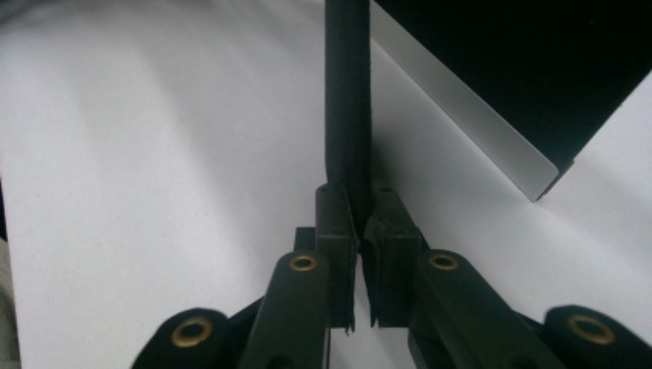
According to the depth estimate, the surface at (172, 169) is one hundred fifty millimetres from the camera.
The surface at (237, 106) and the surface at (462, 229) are one hundred seventeen millimetres apart.
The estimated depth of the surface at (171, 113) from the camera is one hundred sixty-seven millimetres.
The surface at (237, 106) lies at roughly one hundred sixty-six millimetres from the camera.
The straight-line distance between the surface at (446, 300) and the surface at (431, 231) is seventy-two millimetres.
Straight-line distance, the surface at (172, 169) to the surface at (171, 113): thirty-five millimetres.
